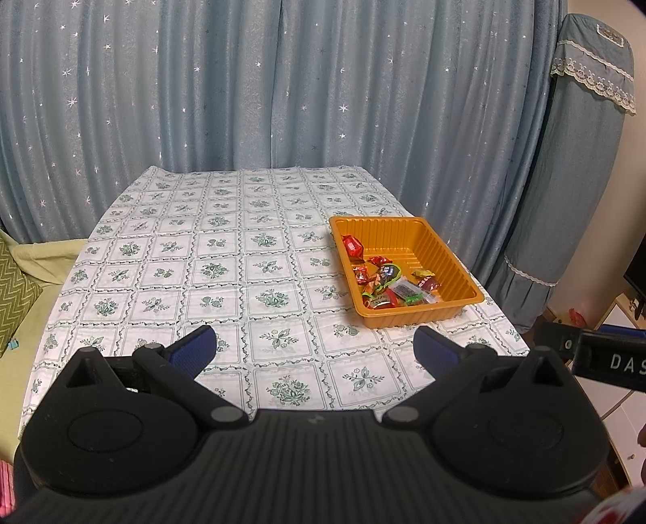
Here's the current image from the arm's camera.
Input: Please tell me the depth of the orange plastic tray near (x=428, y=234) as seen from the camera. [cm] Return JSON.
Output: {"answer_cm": 58.5}
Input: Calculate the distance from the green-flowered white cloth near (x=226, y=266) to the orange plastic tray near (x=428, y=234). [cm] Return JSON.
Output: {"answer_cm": 40.3}
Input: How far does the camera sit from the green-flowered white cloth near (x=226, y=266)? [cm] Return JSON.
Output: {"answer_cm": 55.0}
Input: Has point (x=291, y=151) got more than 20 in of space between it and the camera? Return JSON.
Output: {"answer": true}
